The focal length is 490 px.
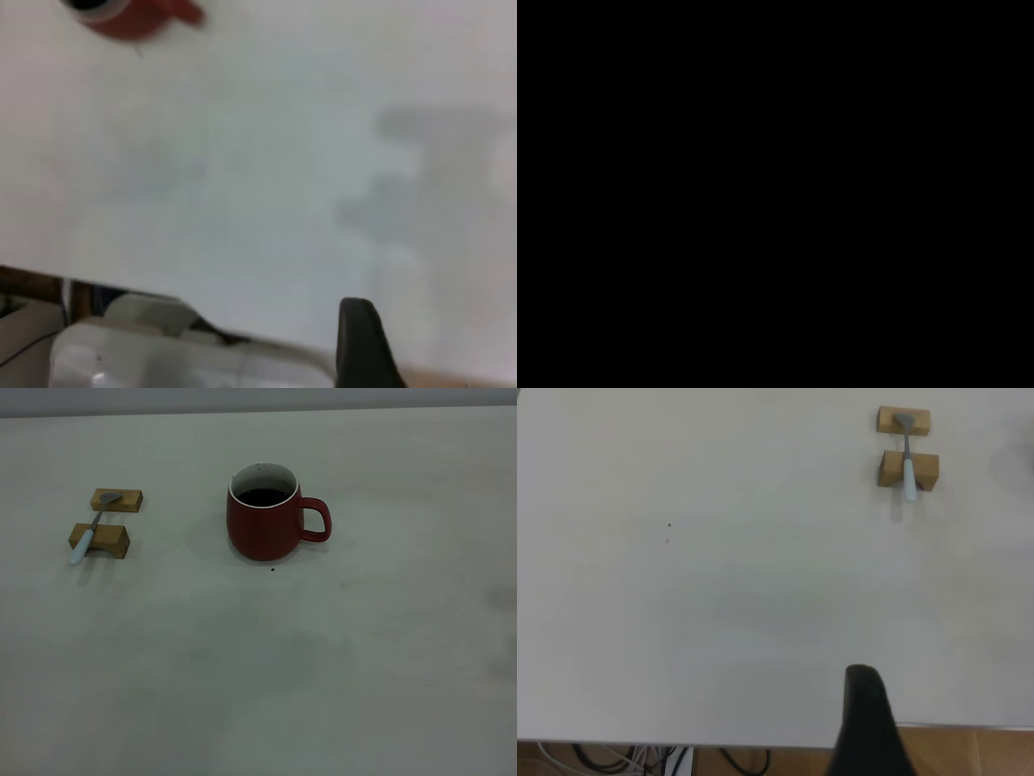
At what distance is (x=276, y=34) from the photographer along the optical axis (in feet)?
1.508

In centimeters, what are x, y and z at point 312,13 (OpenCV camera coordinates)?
(5.4, -16.9, 45.2)

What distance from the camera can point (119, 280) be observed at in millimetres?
513

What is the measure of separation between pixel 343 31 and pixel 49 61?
0.298 m

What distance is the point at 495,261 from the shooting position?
1.460ft

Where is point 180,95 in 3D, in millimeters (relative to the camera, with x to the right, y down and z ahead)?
(-72, -101, 483)

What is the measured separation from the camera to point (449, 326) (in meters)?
0.458

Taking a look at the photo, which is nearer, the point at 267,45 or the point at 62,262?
the point at 267,45

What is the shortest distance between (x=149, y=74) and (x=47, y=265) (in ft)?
0.749

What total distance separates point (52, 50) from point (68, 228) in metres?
0.185

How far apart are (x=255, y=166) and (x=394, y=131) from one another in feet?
0.435

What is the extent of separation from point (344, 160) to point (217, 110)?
0.131 meters

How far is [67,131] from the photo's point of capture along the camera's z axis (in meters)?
0.511

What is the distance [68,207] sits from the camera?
1.694 ft

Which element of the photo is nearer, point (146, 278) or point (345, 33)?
point (345, 33)

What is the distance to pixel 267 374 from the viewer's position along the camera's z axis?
490mm

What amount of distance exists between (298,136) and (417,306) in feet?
0.637

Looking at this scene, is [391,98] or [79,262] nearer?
[391,98]

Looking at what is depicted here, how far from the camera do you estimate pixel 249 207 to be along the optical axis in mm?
480

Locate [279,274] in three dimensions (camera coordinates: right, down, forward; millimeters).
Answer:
(25, 75, 481)

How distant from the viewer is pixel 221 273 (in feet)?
1.613
